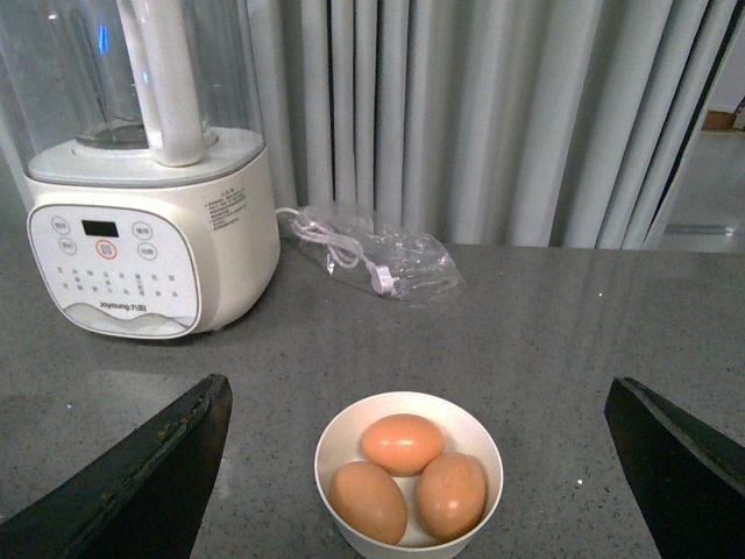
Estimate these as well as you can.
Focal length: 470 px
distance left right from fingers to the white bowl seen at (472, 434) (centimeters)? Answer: 5.9 cm to the right.
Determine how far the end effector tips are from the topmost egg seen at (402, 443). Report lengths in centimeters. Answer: About 22.4 cm.
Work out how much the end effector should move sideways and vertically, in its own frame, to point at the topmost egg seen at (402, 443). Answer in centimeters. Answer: 1.1 cm to the right; 17.5 cm down.
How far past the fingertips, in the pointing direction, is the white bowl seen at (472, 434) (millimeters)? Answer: About 147 mm.
